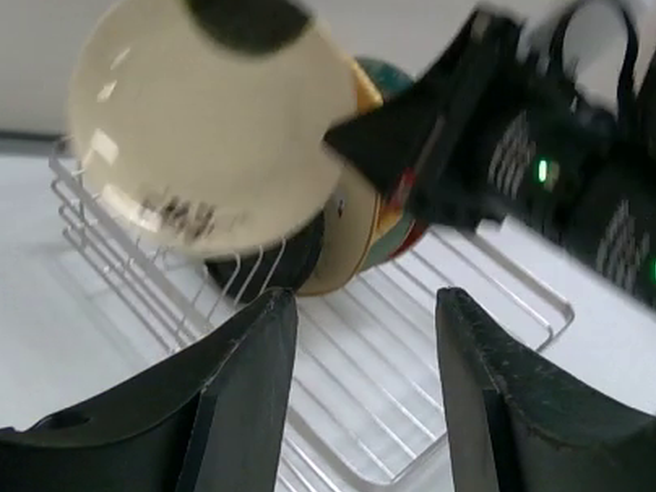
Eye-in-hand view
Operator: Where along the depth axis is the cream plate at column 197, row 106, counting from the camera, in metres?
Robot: 0.340m
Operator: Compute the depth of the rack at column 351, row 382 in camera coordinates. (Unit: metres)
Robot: 0.590m
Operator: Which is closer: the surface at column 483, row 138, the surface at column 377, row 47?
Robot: the surface at column 483, row 138
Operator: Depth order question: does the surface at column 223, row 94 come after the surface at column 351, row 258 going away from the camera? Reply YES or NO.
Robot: NO
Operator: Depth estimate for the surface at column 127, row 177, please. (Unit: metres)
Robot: 0.332m
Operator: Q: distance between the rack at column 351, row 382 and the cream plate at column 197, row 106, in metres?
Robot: 0.332m
